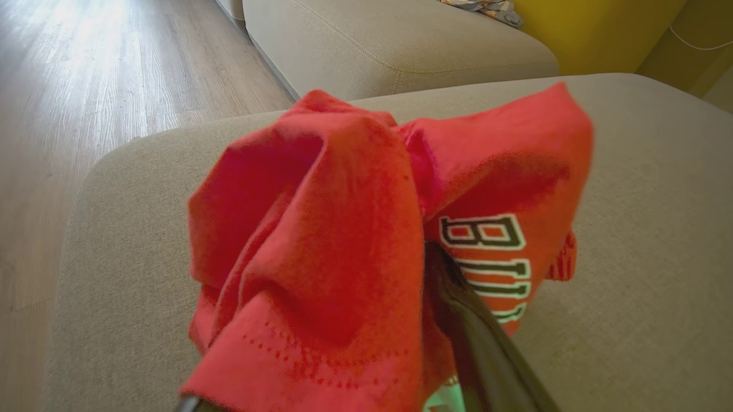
the point at <63, 47> depth from viewpoint: 118.2cm
the point at <52, 191> range from camera: 65.5cm
lens-to-point at <242, 18> distance: 126.0cm
the point at <584, 278> observed depth: 18.7cm
direct distance the point at <242, 18>–the point at <563, 319>: 157.2cm
